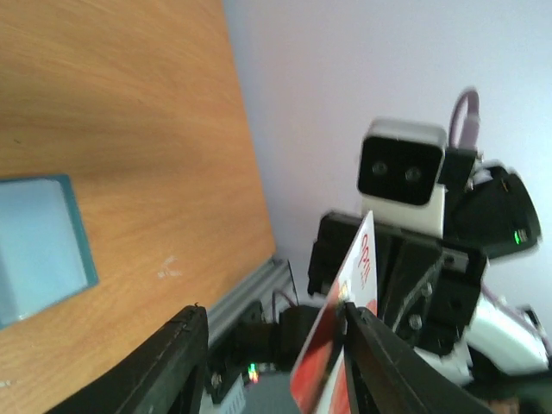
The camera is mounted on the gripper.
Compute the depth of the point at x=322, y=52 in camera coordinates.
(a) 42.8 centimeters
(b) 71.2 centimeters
b
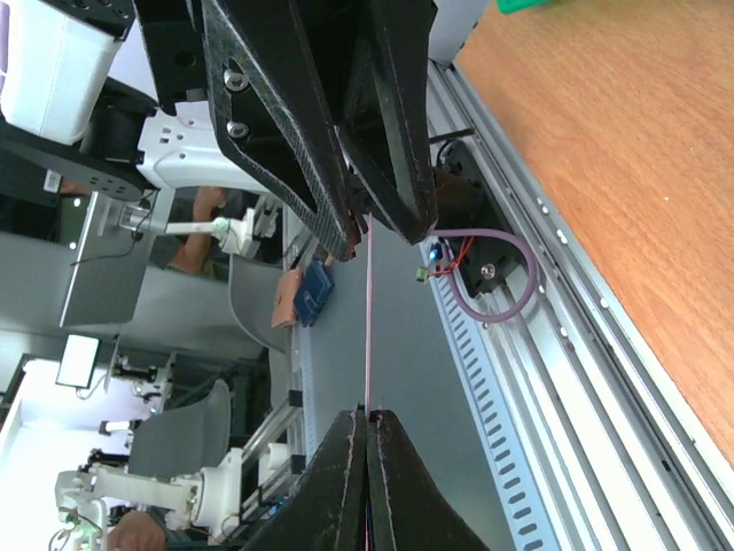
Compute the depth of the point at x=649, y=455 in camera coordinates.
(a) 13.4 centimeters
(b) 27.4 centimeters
b
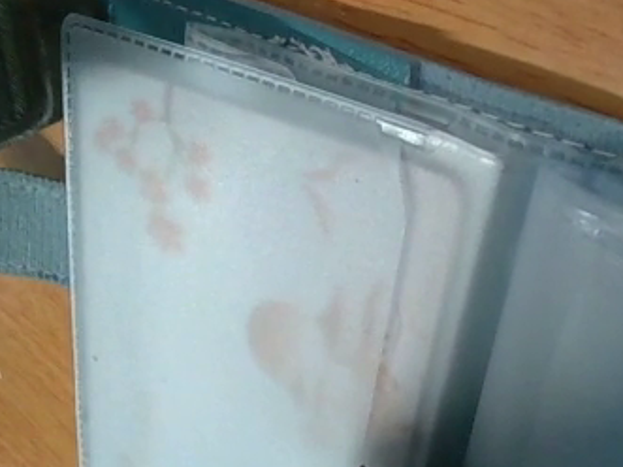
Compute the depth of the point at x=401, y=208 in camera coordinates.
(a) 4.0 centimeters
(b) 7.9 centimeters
b
